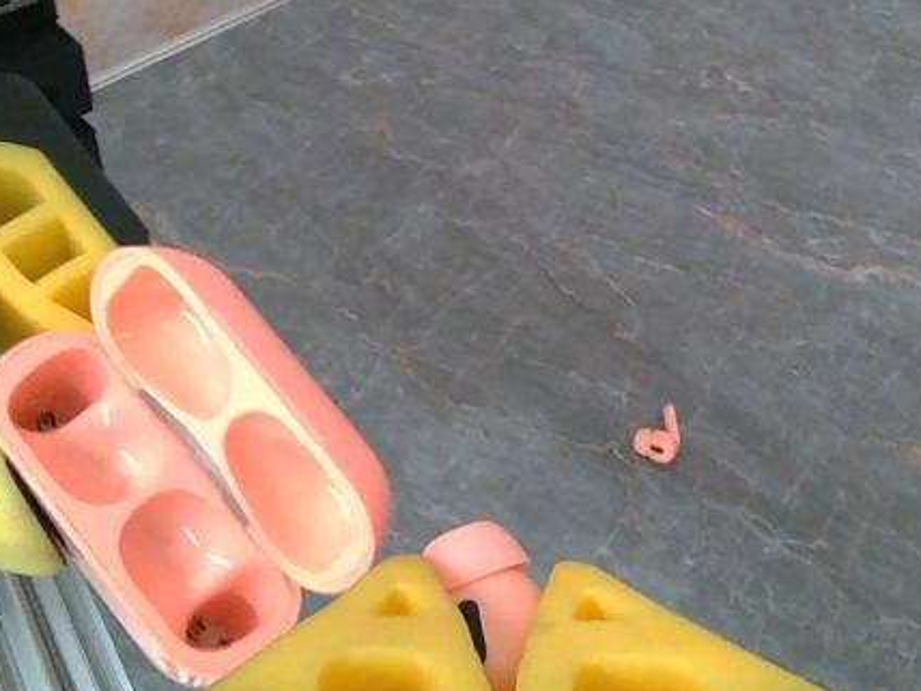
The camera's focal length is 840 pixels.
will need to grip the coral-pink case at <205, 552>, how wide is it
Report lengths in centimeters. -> 4.2
